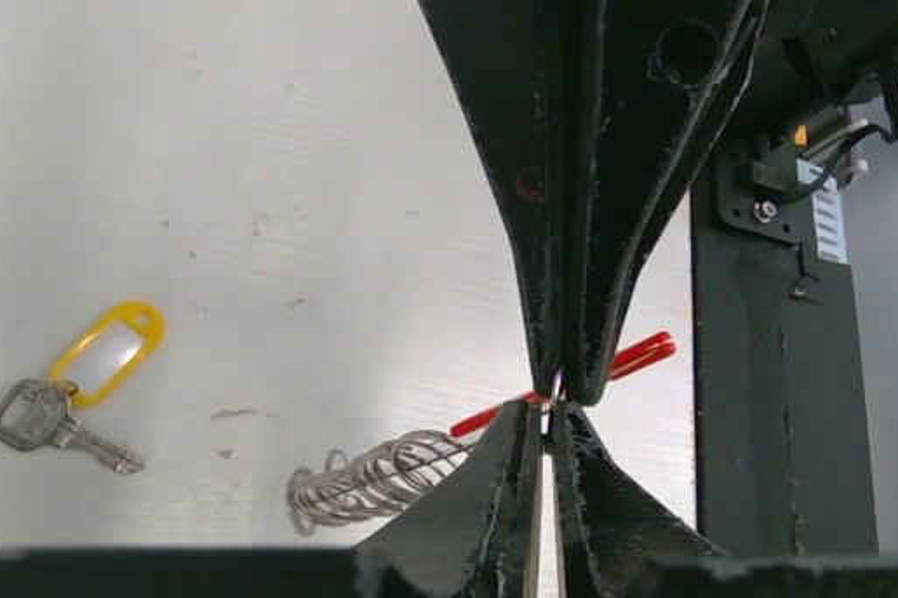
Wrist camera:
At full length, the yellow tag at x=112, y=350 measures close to 4.1cm.
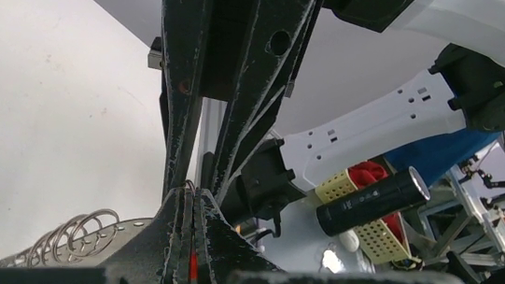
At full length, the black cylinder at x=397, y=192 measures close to 20.9cm.
